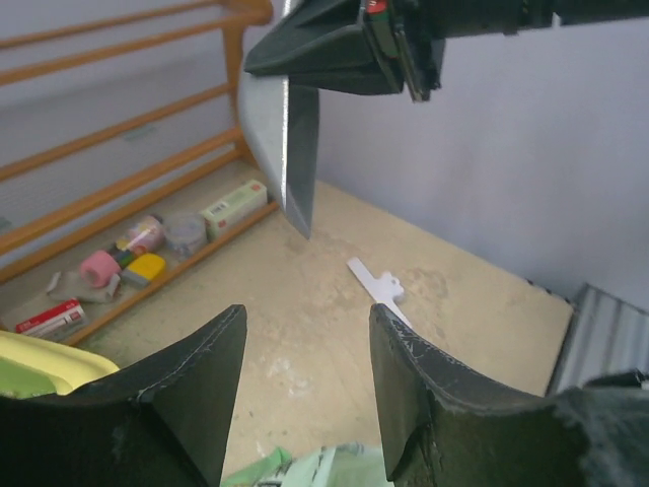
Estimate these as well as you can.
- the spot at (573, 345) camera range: 54 centimeters.
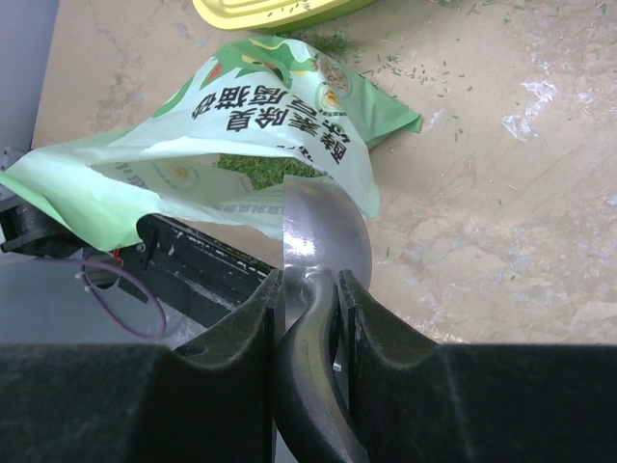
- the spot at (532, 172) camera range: 37 centimeters.
